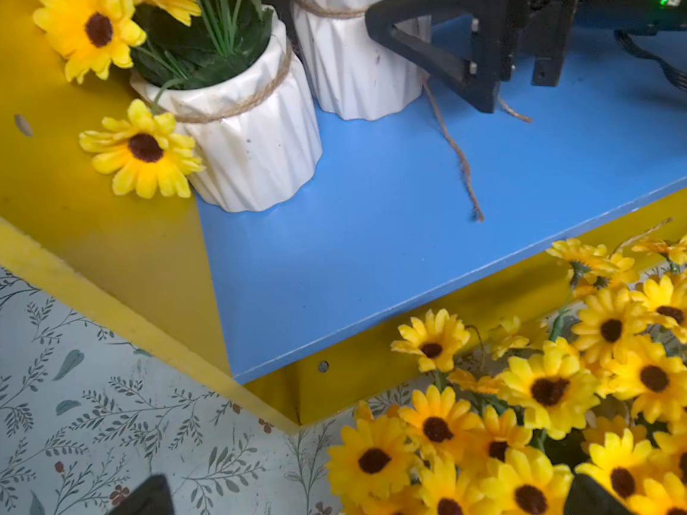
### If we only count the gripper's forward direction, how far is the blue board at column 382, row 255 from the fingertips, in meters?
0.146 m

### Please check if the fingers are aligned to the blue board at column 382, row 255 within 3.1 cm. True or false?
true

